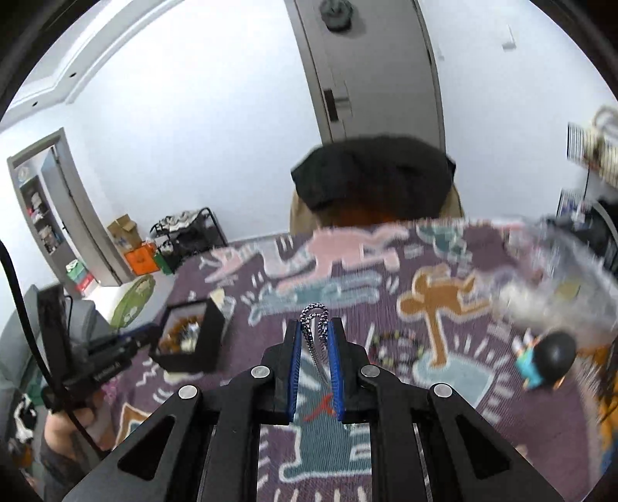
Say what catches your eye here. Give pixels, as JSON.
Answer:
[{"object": "chain", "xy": [315, 321]}]

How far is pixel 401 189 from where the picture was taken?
0.600 m

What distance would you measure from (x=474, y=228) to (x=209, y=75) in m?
1.827

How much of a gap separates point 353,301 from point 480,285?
21.1cm

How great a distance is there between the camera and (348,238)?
0.492 metres

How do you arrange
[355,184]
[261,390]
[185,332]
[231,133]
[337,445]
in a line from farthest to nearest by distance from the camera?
[231,133] → [355,184] → [185,332] → [337,445] → [261,390]

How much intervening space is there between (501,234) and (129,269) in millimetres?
3185

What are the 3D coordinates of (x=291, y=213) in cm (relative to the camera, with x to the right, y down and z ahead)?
(-6.6, -16.3, 72.4)

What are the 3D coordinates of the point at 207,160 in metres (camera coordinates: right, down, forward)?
(-0.821, -0.820, 1.598)

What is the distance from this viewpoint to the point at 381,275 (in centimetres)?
41.3

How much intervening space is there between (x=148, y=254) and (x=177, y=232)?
2.207ft

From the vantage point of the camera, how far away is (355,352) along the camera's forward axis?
0.087m

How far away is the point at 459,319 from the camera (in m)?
0.298

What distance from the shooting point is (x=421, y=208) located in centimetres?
58.5

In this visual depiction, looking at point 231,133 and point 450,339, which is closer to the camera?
point 450,339

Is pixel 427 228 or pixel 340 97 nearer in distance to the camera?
pixel 427 228

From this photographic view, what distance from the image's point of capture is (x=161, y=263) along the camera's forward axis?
204.8 centimetres

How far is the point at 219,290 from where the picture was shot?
48.5 cm
